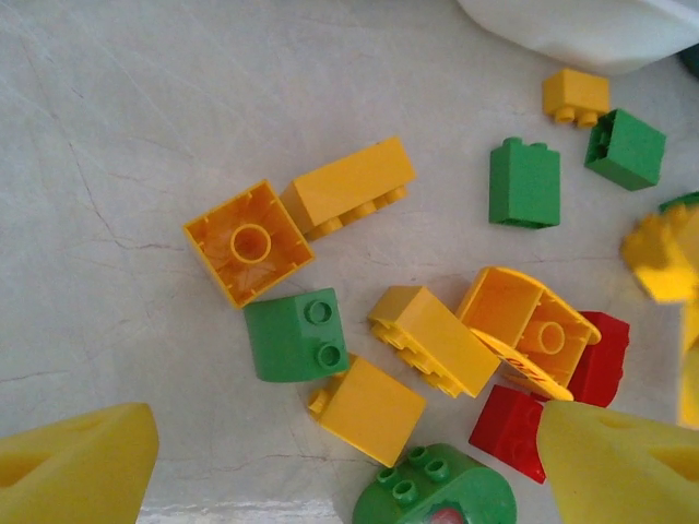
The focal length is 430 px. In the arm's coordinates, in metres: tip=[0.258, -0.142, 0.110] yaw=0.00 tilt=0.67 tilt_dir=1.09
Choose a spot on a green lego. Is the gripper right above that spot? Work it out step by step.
Green lego: at (297, 338)
Where the gripper would land: (278, 381)
Gap right in the picture ~ 0.005 m
Gap up in the picture ~ 0.016 m
Picture right, in the arm's axes = (cos(yaw), sin(yaw)) = (cos(0.00), sin(0.00)) = (1.000, 0.000)
Picture up, in the arm's axes = (-sin(yaw), cos(yaw)) = (0.000, 1.000)
Move = gap right * picture right + gap up * picture up = 0.005 * (1.000, 0.000) + 0.016 * (0.000, 1.000) = (0.005, 0.016) m
New position = tip + move = (0.258, -0.142) + (0.005, 0.016) = (0.263, -0.126) m
Length of the move = sqrt(0.005**2 + 0.016**2) = 0.017 m
Lined up (within 0.02 m)? 0.017 < 0.02, so yes
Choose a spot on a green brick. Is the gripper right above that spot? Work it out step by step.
Green brick: at (625, 147)
Where the gripper would land: (278, 381)
Gap right in the picture ~ 0.188 m
Gap up in the picture ~ 0.115 m
Picture right, in the arm's axes = (cos(yaw), sin(yaw)) = (cos(0.00), sin(0.00)) = (1.000, 0.000)
Picture up, in the arm's axes = (-sin(yaw), cos(yaw)) = (0.000, 1.000)
Move = gap right * picture right + gap up * picture up = 0.188 * (1.000, 0.000) + 0.115 * (0.000, 1.000) = (0.188, 0.115) m
New position = tip + move = (0.258, -0.142) + (0.188, 0.115) = (0.446, -0.027) m
Length of the move = sqrt(0.188**2 + 0.115**2) = 0.220 m
Lined up (within 0.02 m)? 0.220 >= 0.02, so no
